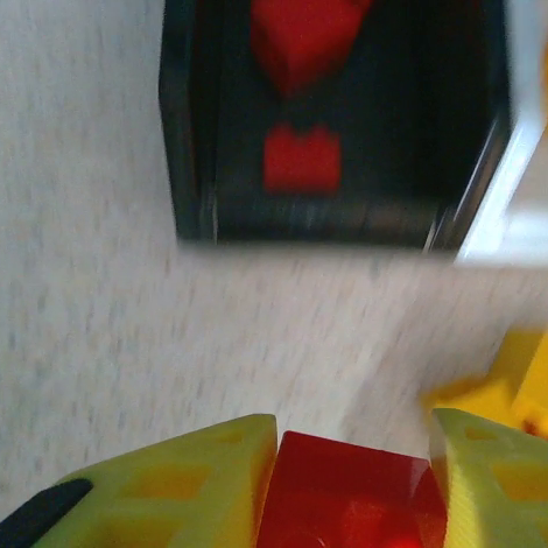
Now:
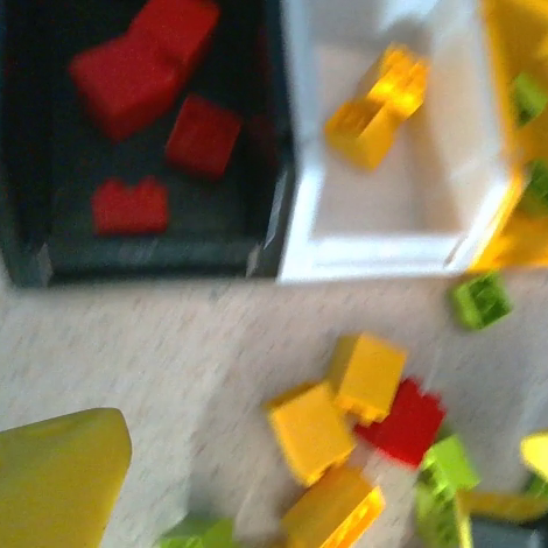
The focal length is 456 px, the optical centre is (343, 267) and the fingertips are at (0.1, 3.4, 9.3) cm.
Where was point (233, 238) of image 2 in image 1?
[416, 203]
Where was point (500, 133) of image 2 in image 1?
out of view
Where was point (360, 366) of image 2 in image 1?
[546, 367]
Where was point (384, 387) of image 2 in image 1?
out of view
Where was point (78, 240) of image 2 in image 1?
[249, 194]
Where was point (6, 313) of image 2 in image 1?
[168, 266]
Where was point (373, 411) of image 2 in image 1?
out of view
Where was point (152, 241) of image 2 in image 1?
[325, 201]
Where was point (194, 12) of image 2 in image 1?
out of view
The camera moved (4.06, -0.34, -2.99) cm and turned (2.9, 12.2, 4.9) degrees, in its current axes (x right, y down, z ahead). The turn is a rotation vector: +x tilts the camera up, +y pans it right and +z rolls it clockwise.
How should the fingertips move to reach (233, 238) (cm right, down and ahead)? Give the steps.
Same point in image 1: (416, 203)
Lens distortion: small
Corrected for the turn = (416, 203) rotated by (-2.9, -12.2, -4.9) degrees = (314, 225)
Disparity in x = 314 - 233 = 81 px
Pixels from centre = 314 - 343 = -29 px
Depth = (focal length * move right - pixels from centre * move ahead) / disparity = (456 * 4.06 - (-29) * (-2.99)) / 81 = (1851.36 - 86.71) / 81 = 1764.65 / 81 = 21.8 cm
Right of the camera = (x - centre x) * depth / focal length = (233 - 343) * 21.8 / 456 = -5.3 cm
Down from the camera = (y - centre y) * depth / focal length = (238 - 267) * 21.8 / 456 = -1.4 cm
Offset = (right, down, depth) - fingertips = (-5.3, -1.4, 21.8) - (0.1, 3.4, 9.3) = (-5.4, -4.8, 12.5) cm
Between the fingers? no
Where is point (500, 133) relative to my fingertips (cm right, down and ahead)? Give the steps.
Same point in image 1: out of view, so can't triangulate
Estimated depth ~ 25.4 cm
Right of the camera = (x - centre x) * depth / focal length = (500 - 343) * 25.4 / 456 = 8.7 cm
Down from the camera = (y - centre y) * depth / focal length = (133 - 267) * 25.4 / 456 = -7.5 cm
Offset = (right, down, depth) - fingertips = (8.7, -7.5, 25.4) - (0.1, 3.4, 9.3) = (8.6, -10.9, 16.1) cm
Between the fingers? no
